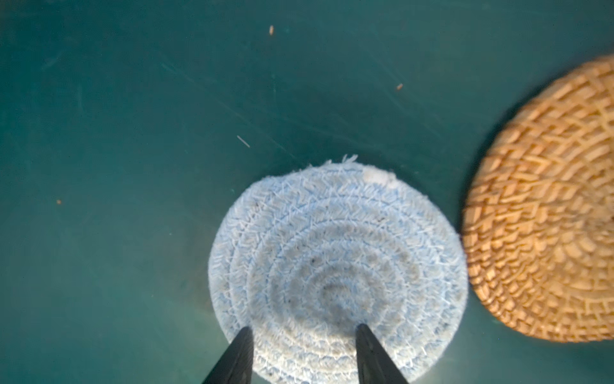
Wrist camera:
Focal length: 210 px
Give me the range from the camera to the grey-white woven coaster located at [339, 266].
0.085 m
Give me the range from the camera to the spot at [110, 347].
0.111 m
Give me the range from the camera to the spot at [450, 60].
0.075 m
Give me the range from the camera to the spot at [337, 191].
0.078 m
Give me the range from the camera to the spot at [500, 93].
0.077 m
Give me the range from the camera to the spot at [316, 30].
0.076 m
